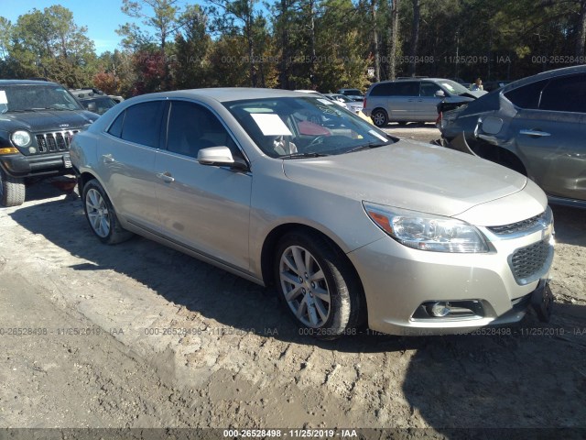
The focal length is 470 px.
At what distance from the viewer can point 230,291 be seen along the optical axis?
404 centimetres

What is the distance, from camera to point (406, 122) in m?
19.2

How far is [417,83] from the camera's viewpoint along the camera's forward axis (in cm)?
1791

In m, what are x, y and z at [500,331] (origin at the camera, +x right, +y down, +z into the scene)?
(1.38, 0.74, 3.15)

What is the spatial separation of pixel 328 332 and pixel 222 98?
2121mm

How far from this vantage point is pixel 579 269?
4.08 meters

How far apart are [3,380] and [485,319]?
3.00 meters

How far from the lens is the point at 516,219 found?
282 centimetres

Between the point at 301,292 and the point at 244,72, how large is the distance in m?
34.3

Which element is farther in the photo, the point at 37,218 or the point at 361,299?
the point at 37,218

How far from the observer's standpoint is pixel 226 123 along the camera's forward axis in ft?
12.0

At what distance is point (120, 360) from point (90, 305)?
96cm

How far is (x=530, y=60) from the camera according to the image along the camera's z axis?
40.3 meters

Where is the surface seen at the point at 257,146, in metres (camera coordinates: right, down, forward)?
(-0.26, -0.54, 3.49)

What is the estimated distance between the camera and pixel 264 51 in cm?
3438

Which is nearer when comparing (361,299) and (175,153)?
(361,299)

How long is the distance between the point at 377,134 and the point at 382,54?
4620cm

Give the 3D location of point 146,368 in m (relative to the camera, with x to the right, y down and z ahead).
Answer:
(-0.95, 0.96, 3.05)

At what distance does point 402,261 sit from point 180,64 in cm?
3914

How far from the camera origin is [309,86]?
1421 inches

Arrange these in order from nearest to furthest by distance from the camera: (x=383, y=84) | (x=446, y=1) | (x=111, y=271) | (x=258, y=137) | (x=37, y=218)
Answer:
(x=258, y=137)
(x=111, y=271)
(x=37, y=218)
(x=383, y=84)
(x=446, y=1)

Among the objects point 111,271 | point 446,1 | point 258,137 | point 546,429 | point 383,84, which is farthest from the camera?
point 446,1

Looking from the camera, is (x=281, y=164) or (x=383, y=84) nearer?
(x=281, y=164)
